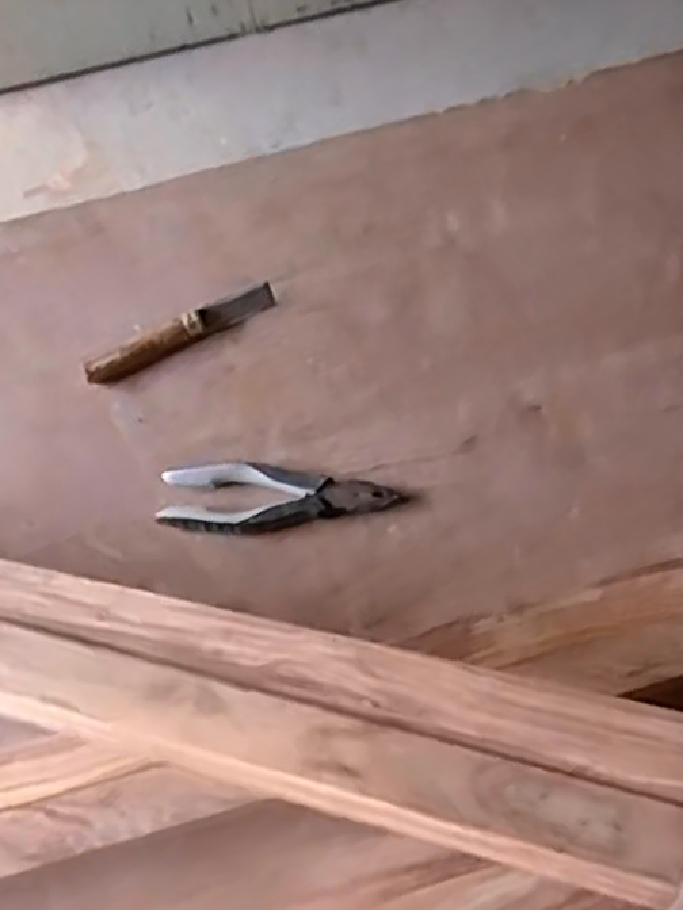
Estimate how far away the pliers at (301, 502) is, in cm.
78.6
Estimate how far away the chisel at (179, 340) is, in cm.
85.4
